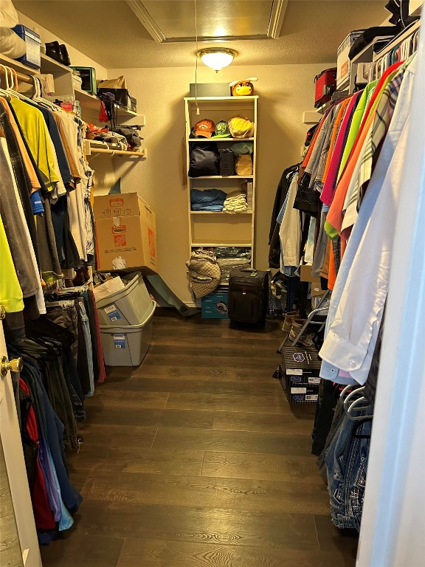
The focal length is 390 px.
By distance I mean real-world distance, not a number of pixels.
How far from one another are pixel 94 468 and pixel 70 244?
115 centimetres

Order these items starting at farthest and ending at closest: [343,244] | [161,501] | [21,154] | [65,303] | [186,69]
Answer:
[186,69] → [65,303] → [161,501] → [21,154] → [343,244]

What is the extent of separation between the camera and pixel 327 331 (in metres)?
1.12

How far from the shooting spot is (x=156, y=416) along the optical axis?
246 centimetres

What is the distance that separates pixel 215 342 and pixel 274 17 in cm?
249

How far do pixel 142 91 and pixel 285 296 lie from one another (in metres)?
2.53

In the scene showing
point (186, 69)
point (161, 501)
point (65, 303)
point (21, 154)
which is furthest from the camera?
point (186, 69)

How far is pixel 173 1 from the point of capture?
7.66ft

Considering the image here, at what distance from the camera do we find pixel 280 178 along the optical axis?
13.4ft

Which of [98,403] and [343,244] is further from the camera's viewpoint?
[98,403]

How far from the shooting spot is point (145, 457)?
2107mm

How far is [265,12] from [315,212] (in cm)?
146

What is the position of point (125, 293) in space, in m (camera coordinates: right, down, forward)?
(-0.65, 0.07, 2.95)

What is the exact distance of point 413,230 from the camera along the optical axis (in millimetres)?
684

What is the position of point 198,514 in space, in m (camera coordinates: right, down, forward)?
(-0.06, 1.02, 1.75)

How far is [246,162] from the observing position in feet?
12.5

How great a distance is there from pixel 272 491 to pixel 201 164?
9.40 ft

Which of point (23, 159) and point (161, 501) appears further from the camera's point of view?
point (161, 501)

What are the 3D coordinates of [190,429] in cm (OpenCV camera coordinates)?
(-13, 86, 234)

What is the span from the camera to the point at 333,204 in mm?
1189

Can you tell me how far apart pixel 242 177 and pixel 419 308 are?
330cm

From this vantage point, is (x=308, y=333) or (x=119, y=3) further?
(x=308, y=333)

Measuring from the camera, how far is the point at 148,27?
273cm
